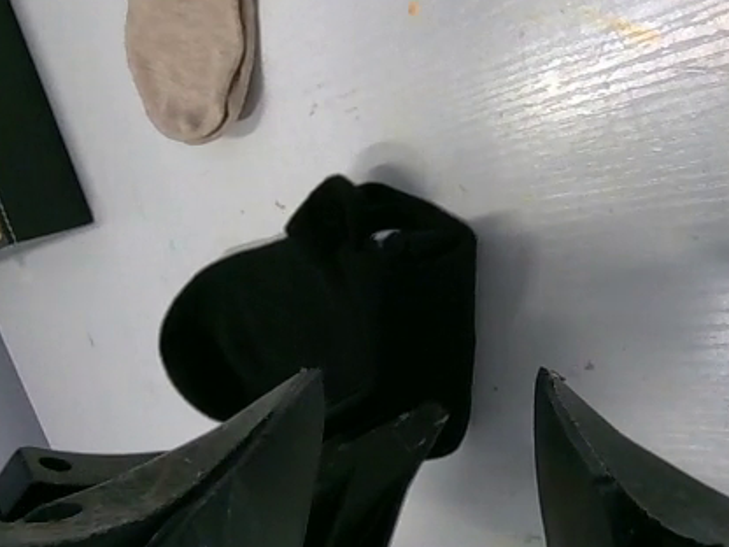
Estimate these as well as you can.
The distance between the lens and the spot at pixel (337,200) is 0.23 meters.
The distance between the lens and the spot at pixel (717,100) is 0.15 meters.
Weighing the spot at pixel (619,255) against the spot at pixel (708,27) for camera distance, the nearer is the spot at pixel (708,27).
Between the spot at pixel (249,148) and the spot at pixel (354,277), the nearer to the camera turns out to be the spot at pixel (354,277).
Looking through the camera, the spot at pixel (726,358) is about 0.17 meters away.
